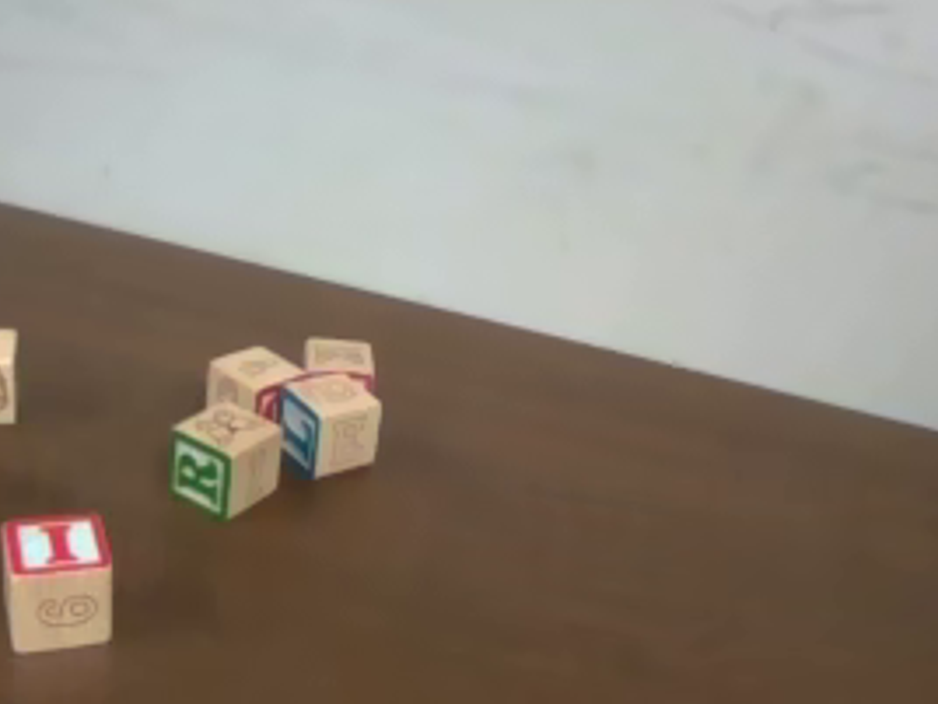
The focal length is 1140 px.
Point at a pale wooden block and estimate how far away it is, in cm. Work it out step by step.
Location: (54, 544)
Endpoints: (54, 520), (62, 646)
Span in pixels = sqrt((62 - 54)**2 + (646 - 520)**2) = 126 px
Actual span ~ 3.9 cm
Depth = focal length * actual span / span in pixels = 1140 * 3.9 / 126 = 35.3 cm
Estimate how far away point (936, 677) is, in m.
0.413
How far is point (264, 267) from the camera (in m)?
0.650
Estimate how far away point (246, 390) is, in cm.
46.3
